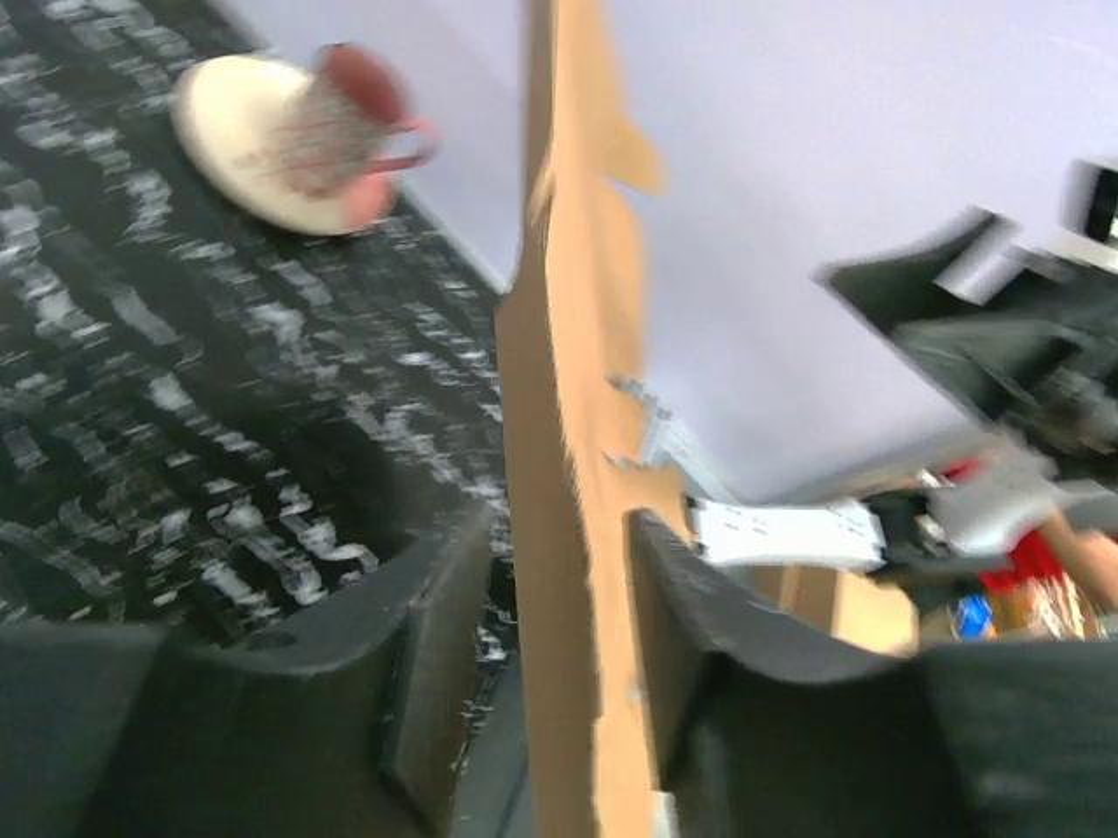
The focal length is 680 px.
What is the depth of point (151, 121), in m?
0.606
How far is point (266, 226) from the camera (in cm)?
64.4
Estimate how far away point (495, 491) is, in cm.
70.1
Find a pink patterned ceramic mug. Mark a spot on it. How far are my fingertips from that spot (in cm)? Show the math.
Where the fingertips would meet: at (552, 513), depth ≈ 14.9 cm
Pink patterned ceramic mug: at (336, 126), depth ≈ 61.1 cm
Forward = object depth - fingertip depth = 61.1 - 14.9 = 46.2 cm
Right of the fingertips ≈ -20.1 cm
Down from the fingertips ≈ -28.9 cm
Total distance = √(forward² + right² + down²) = √(46.2² + (-20.1)² + (-28.9)²) = 58.1 cm
